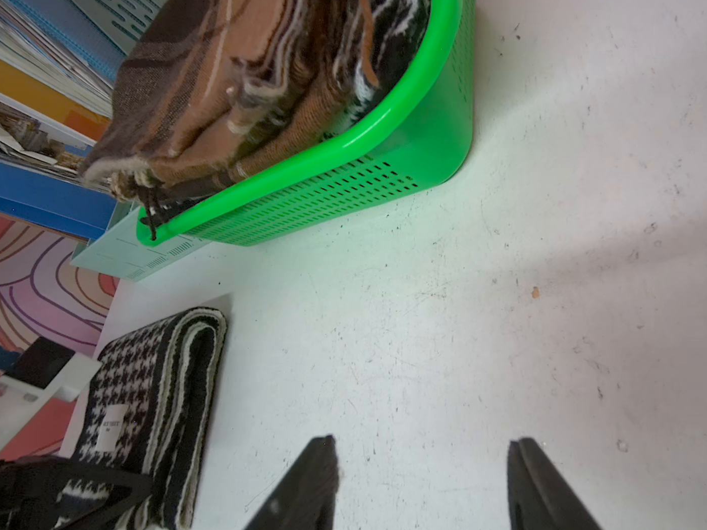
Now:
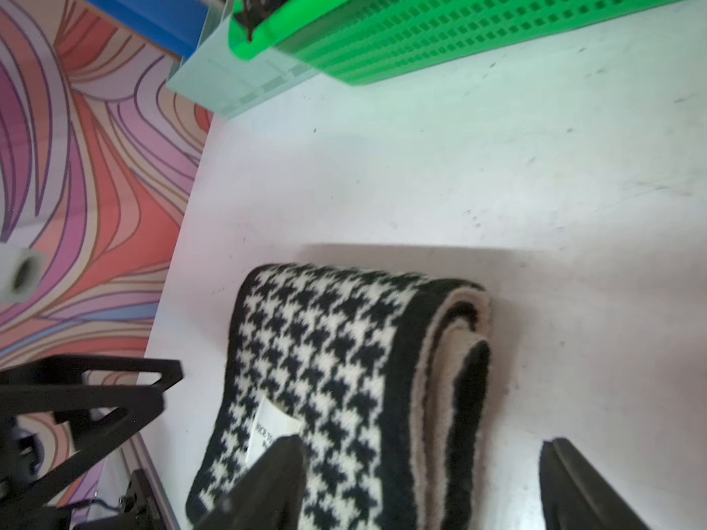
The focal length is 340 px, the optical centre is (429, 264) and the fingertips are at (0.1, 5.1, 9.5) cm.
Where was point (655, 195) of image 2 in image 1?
[431, 299]
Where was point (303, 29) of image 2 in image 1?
[199, 223]
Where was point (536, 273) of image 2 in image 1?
[378, 364]
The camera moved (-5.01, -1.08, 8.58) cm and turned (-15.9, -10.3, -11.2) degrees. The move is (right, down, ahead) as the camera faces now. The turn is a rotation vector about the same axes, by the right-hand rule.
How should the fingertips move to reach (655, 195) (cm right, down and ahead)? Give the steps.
Same point in image 1: (431, 299)
Lens distortion: small
Without the rotation = (431, 299) rotated by (15.9, 10.3, 11.2) degrees = (496, 210)
Parallax in x = 496 - 655 = -159 px
Pixels from centre = 496 - 429 = 67 px
Depth = (focal length * move right - pixels from centre * move ahead) / parallax = (340 * (-5.01) - 67 * 8.58) / (-159) = (-1703.4 - 574.86) / (-159) = -2278.26 / (-159) = 14.3 cm
Right of the camera ~ 9.6 cm
Down from the camera ~ -2.7 cm
From the fingertips = (right, down, depth) - fingertips = (9.6, -2.7, 14.3) - (0.1, 5.1, 9.5) = (9.5, -7.8, 4.8) cm
Would the fingertips close on that exact spot? no
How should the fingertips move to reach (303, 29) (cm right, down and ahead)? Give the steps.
Same point in image 1: (199, 223)
Lens distortion: small, but non-square pixels can throw off triangulation
Estimated depth ~ 21.3 cm
Right of the camera ~ -7.9 cm
Down from the camera ~ -13.8 cm
From the fingertips = (right, down, depth) - fingertips = (-7.9, -13.8, 21.3) - (0.1, 5.1, 9.5) = (-8.0, -18.9, 11.8) cm
Would the fingertips close on that exact spot? no
